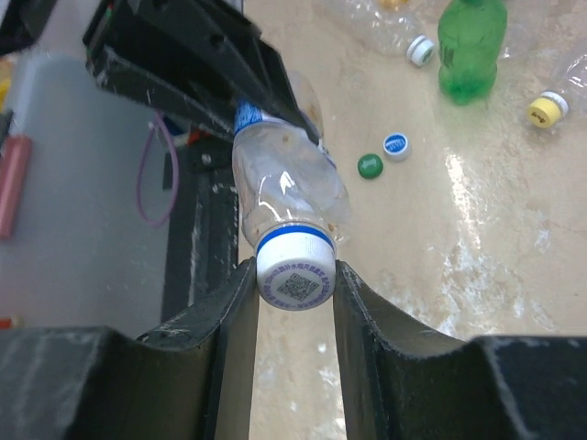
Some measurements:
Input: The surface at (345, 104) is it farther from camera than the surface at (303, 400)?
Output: Yes
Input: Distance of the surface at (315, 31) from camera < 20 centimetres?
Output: No
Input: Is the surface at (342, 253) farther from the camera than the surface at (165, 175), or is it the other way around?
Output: The surface at (165, 175) is the more distant one.
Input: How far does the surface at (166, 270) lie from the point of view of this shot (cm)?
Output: Approximately 49.8 centimetres.
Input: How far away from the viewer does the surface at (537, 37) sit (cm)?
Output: It's about 41.9 centimetres away.
